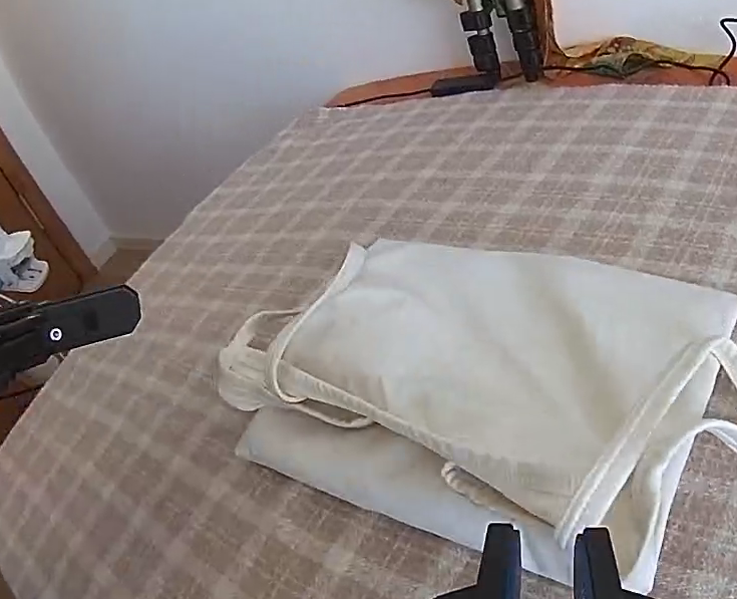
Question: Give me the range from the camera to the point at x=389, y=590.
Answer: 229 mm.

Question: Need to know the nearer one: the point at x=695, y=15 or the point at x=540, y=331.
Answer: The point at x=540, y=331.

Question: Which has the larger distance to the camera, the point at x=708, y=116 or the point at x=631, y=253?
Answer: The point at x=708, y=116.

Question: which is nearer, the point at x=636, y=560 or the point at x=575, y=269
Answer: The point at x=636, y=560.

